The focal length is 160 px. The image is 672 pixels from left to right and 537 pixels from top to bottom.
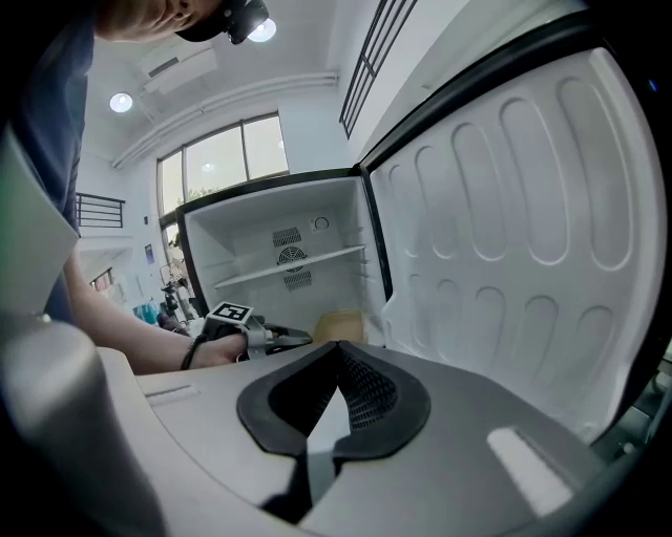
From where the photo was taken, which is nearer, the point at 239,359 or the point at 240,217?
the point at 239,359

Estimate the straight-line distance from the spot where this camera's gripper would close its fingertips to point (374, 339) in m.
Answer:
0.33

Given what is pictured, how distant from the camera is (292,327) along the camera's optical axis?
50.0 centimetres

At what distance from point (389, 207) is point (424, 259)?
0.10m

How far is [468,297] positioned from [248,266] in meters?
0.52

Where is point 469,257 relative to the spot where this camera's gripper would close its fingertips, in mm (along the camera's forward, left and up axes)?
(42, -155, 64)

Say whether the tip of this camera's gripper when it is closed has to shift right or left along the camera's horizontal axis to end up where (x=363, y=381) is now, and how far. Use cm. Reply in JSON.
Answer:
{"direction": "right", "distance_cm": 2.1}

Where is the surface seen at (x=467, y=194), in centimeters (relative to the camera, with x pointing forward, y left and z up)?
(12.9, -13.5, 7.5)

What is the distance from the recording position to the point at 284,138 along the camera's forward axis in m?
2.47

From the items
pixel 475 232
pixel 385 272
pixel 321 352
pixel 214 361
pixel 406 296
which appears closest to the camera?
pixel 321 352

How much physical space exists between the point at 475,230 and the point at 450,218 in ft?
0.10

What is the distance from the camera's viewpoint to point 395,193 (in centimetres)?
22.9

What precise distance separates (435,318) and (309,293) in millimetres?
377

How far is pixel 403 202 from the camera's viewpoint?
0.22m

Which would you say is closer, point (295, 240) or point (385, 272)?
point (385, 272)

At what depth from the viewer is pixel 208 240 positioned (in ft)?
0.95

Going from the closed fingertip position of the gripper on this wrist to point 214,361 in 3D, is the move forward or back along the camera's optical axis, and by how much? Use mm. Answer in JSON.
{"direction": "forward", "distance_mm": 54}

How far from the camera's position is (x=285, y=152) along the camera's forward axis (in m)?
2.52

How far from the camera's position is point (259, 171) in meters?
2.68

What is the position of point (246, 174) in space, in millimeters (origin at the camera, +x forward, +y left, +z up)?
(2651, 1833, 1850)

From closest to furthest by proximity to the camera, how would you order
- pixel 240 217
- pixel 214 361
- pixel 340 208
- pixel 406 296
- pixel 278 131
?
1. pixel 214 361
2. pixel 406 296
3. pixel 240 217
4. pixel 340 208
5. pixel 278 131

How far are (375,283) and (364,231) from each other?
12.2cm

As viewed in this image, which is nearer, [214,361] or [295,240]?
[214,361]

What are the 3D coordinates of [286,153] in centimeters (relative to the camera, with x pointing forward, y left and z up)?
(253.8, 97.6, 213.7)

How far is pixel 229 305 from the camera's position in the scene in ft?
0.80

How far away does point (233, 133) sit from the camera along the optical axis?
2.42 meters

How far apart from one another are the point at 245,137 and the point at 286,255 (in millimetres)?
3772
